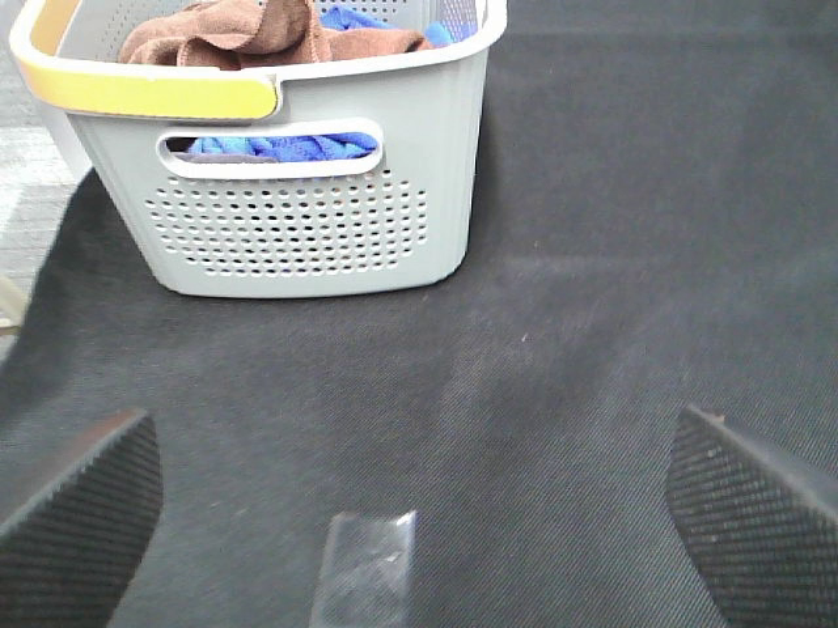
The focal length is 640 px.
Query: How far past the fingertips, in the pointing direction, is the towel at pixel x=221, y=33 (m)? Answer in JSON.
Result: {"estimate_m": 0.385}
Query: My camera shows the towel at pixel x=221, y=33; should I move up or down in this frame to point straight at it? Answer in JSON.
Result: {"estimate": "up"}
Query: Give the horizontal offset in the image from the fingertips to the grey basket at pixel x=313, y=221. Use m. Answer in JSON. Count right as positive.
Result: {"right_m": -0.061}
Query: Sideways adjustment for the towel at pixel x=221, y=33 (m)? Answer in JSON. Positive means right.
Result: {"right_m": -0.130}
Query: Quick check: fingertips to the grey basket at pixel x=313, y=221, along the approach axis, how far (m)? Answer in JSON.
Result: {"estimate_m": 0.294}
